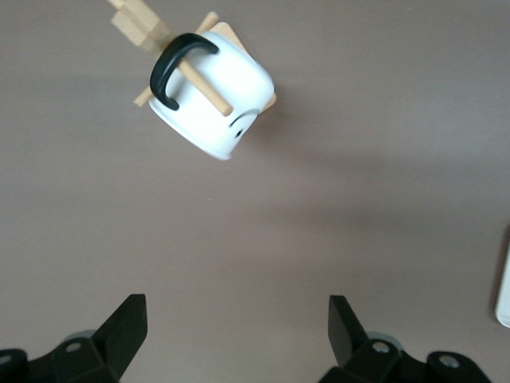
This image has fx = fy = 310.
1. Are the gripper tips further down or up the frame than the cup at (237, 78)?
Down.
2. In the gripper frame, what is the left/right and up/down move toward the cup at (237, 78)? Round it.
Left: 0.01 meters; up: 0.15 meters.
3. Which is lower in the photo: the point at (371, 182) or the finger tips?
The finger tips.
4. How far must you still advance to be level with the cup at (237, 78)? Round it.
Around 0.11 meters.
